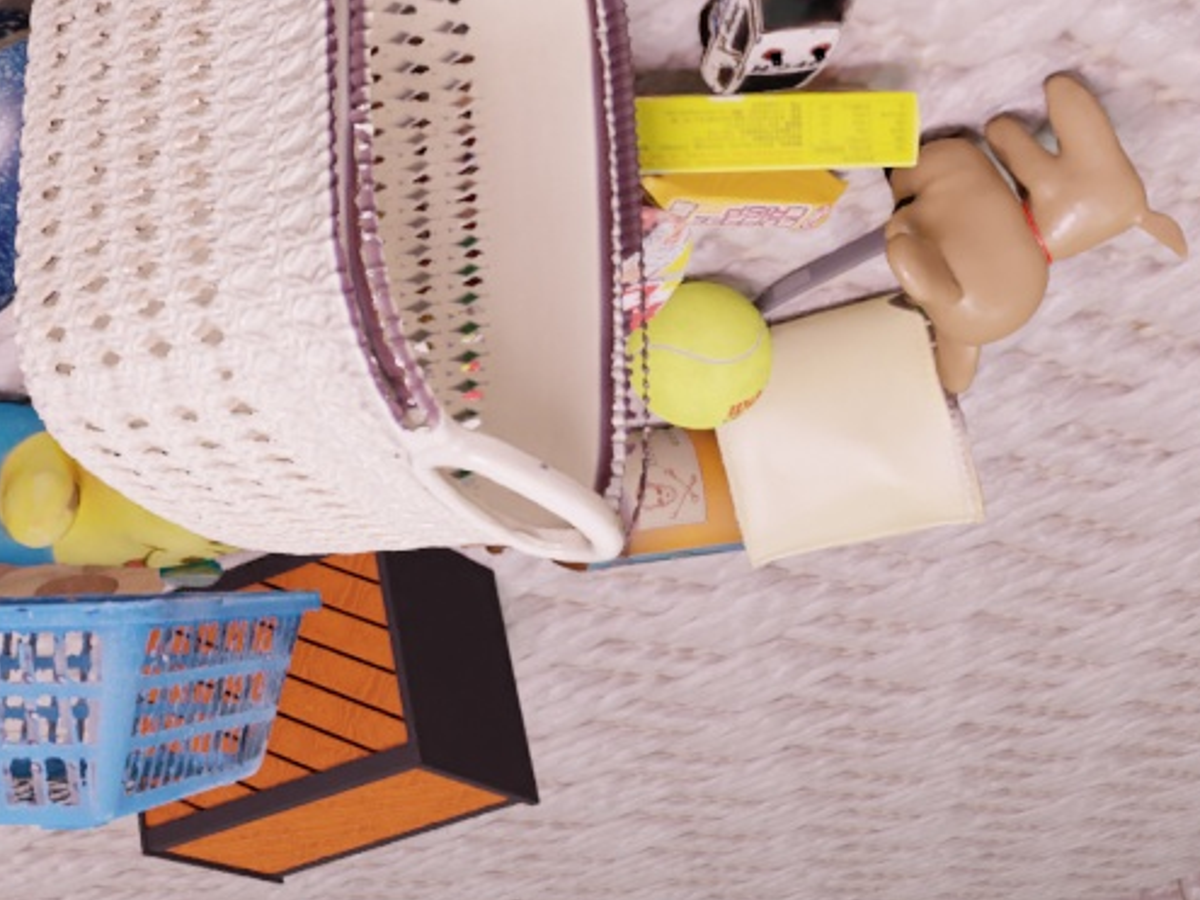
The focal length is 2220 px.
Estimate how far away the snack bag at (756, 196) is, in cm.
91.7
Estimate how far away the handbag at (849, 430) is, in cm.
105.3
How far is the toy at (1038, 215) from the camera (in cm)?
90.3
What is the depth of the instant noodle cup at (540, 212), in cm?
76.2
